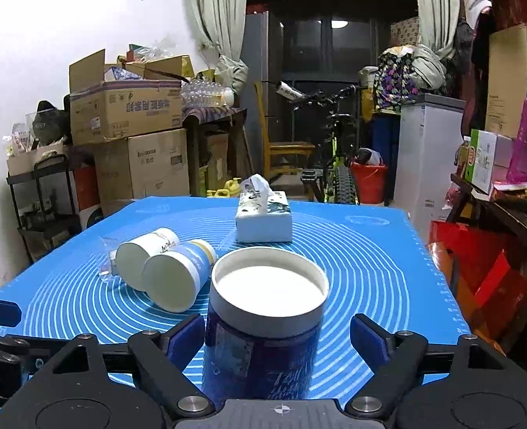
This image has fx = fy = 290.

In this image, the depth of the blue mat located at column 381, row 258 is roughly 0.41m.
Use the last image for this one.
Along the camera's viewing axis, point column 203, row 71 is 1.93m out.
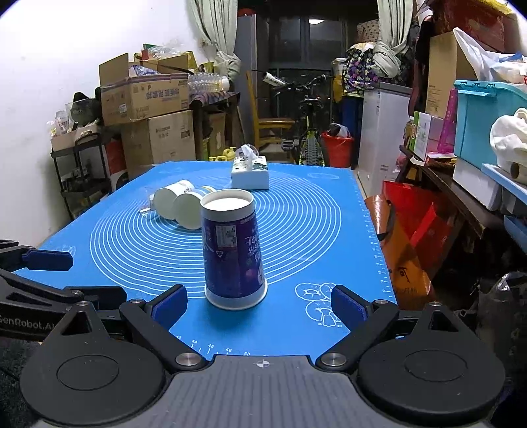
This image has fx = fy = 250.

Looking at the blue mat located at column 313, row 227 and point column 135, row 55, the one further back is point column 135, row 55.
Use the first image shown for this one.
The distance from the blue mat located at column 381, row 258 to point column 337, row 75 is 2.90m.
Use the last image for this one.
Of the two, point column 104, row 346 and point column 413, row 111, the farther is point column 413, row 111.
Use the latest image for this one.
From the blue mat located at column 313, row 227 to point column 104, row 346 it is 0.41m.
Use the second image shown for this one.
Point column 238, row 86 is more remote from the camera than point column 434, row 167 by 1.17m.
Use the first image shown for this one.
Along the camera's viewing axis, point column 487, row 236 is 0.79m out.
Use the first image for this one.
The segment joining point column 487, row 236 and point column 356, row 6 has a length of 2.90m.
